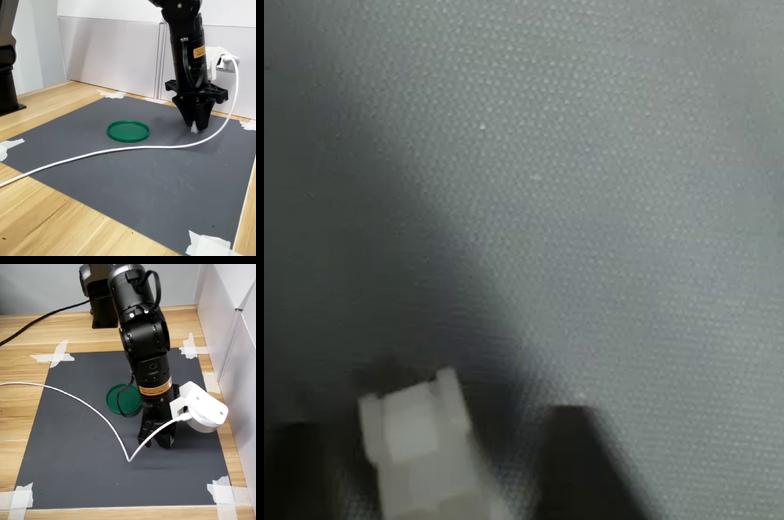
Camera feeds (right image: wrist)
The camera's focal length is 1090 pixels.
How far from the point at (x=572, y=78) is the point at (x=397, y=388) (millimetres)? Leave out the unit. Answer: 39
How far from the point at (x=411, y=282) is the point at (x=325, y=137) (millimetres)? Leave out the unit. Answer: 19
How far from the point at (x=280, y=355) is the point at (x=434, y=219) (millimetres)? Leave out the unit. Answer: 22
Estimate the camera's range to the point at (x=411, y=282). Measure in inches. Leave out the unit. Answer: 4.6
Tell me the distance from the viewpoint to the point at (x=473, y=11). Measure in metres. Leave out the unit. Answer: 0.111
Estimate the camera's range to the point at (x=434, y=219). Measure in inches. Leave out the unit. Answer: 4.6
